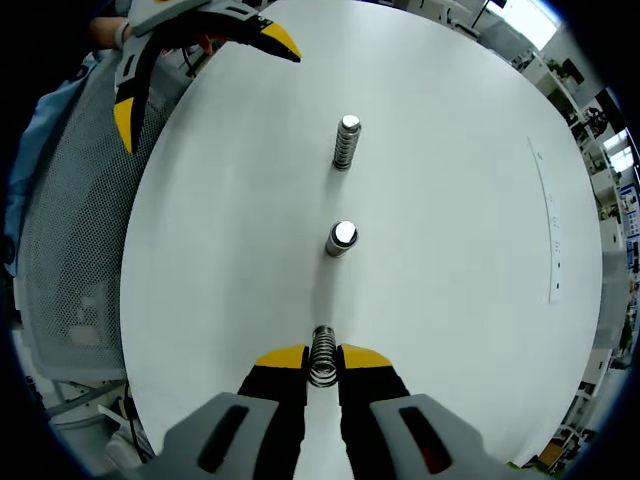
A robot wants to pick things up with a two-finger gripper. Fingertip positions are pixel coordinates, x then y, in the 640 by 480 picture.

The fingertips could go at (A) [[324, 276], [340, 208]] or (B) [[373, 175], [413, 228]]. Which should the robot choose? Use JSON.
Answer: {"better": "A", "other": "misses"}

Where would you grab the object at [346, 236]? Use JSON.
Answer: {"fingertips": [[314, 227], [361, 258]]}

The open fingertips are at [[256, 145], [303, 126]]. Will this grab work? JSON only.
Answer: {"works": false, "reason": "misses"}

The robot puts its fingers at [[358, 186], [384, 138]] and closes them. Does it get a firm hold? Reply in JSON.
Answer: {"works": false, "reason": "slips"}

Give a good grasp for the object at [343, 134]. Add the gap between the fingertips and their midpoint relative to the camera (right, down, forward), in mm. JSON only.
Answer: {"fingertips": [[321, 141], [369, 152]], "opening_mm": 38, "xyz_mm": [16, -77, 149]}

